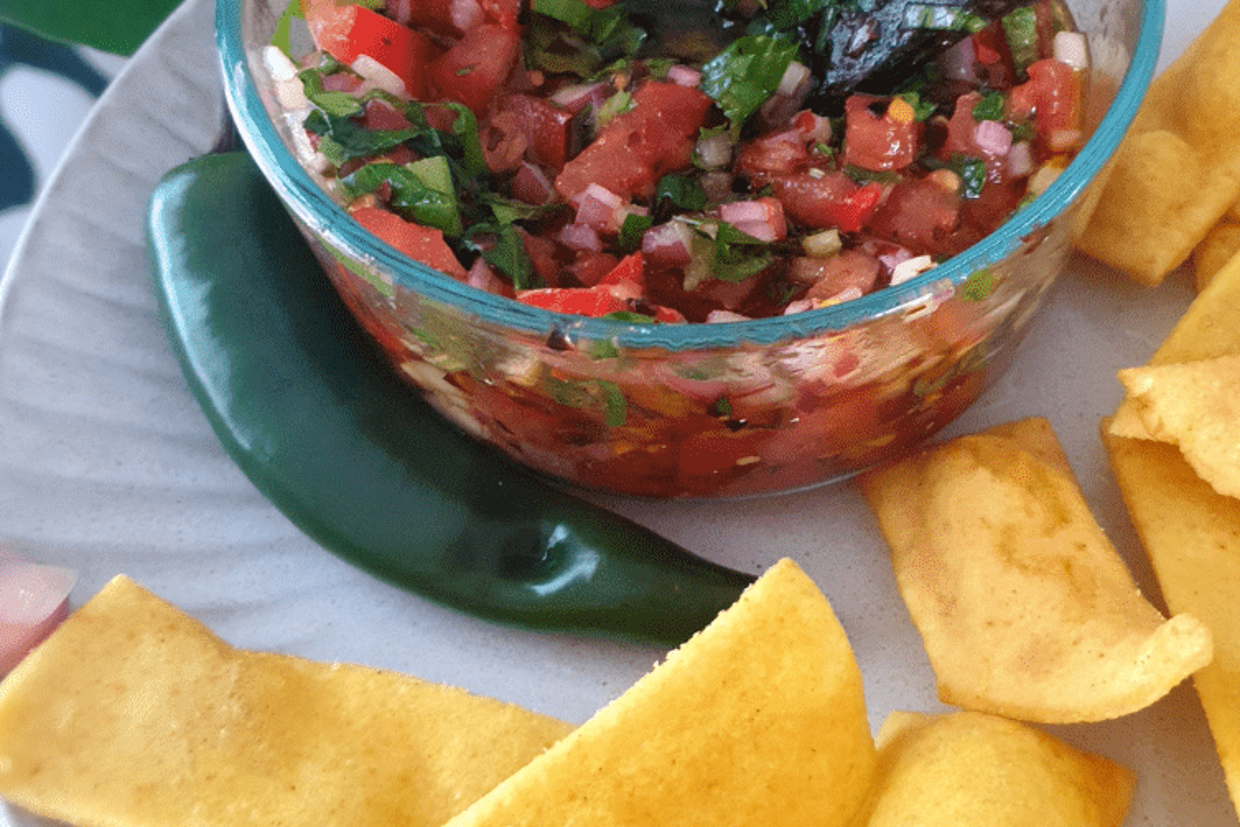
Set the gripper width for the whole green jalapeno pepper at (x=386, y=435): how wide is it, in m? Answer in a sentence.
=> To grasp the whole green jalapeno pepper at (x=386, y=435), the gripper must open about 0.023 m.
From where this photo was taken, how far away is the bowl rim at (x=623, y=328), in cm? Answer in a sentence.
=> Measured from the camera, the bowl rim at (x=623, y=328) is 27.7 cm away.
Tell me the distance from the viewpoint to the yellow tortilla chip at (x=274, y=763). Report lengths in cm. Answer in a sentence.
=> From the lens, the yellow tortilla chip at (x=274, y=763) is about 27.8 cm away.
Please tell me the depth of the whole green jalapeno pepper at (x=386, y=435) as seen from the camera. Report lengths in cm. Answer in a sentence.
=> From the viewpoint of this photo, the whole green jalapeno pepper at (x=386, y=435) is 31.2 cm away.
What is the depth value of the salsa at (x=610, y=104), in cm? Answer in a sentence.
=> The salsa at (x=610, y=104) sits 30.2 cm from the camera.
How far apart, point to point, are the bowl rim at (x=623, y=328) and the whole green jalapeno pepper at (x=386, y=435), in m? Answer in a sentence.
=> The distance of the bowl rim at (x=623, y=328) from the whole green jalapeno pepper at (x=386, y=435) is about 0.051 m.
